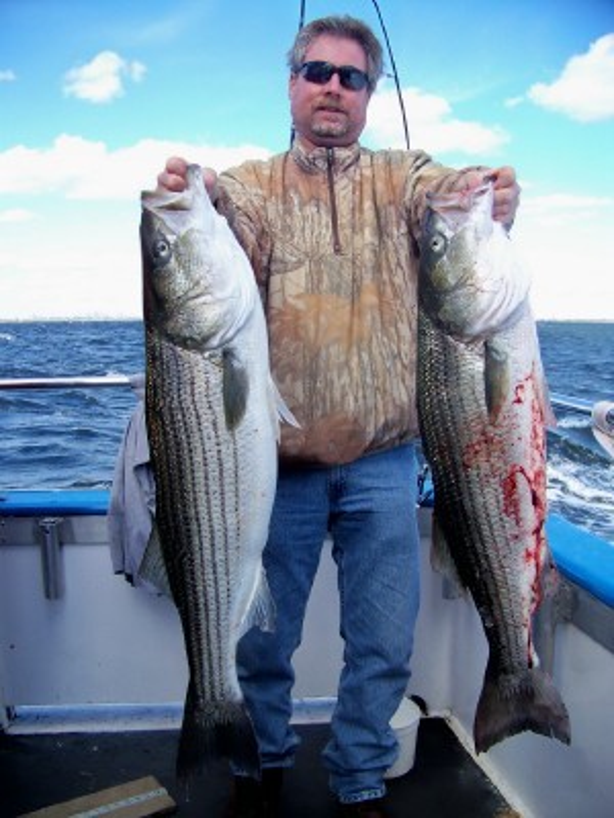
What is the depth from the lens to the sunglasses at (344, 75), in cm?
170.0
